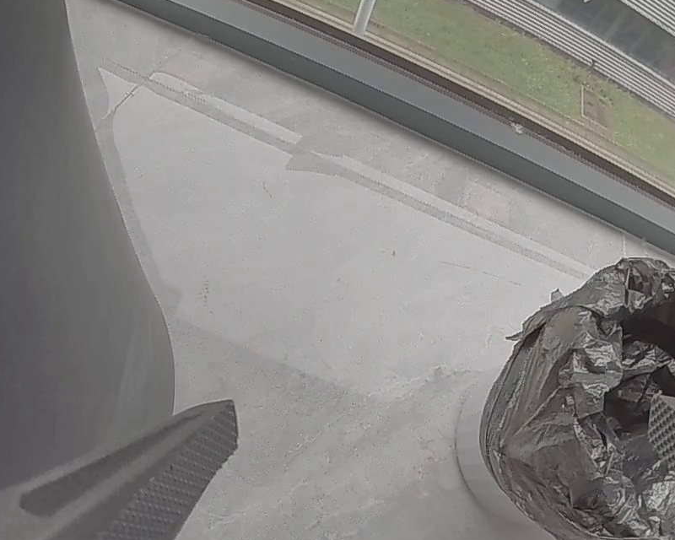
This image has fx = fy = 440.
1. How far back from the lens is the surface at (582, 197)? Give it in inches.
About 24.2 inches
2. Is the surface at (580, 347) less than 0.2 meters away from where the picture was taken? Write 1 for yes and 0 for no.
0
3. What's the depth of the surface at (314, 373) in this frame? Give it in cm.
About 46.0 centimeters
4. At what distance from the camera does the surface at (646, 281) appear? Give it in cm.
About 29.3 centimeters
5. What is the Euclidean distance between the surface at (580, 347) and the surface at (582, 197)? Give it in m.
About 0.459 meters
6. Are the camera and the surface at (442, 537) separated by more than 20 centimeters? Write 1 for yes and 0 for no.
1
